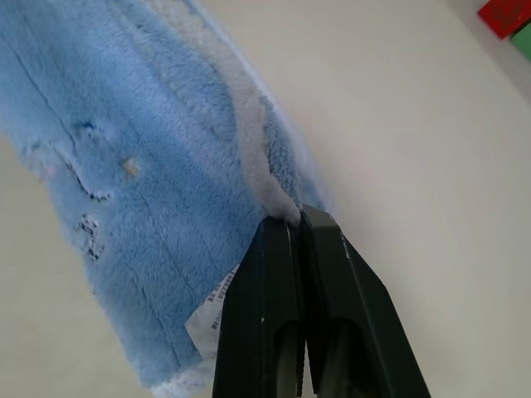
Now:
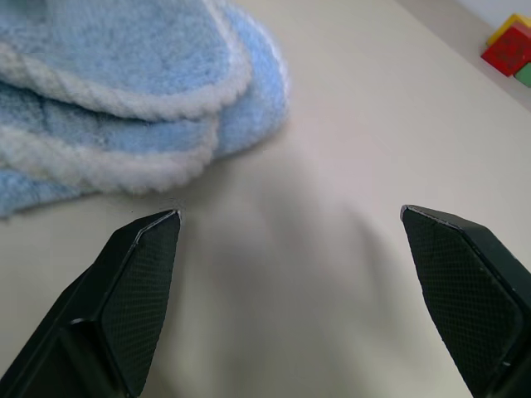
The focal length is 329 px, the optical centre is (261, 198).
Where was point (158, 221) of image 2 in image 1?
on the gripper
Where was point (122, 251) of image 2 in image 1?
on the gripper
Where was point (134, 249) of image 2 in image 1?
on the gripper
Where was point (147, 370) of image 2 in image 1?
on the gripper
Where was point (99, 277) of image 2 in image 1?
on the gripper
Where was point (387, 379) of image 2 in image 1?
hidden
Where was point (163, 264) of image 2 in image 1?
on the gripper
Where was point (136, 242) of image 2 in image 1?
on the gripper
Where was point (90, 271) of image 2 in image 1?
on the gripper
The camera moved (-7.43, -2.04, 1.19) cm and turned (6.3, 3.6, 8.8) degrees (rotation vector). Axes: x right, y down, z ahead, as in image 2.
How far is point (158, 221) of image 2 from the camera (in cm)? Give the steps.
Same point in image 1: it moves with the camera, so can't triangulate
Depth ≈ 8.4 cm
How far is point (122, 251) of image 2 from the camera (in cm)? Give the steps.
Same point in image 1: it moves with the camera, so can't triangulate
Depth ≈ 7.0 cm
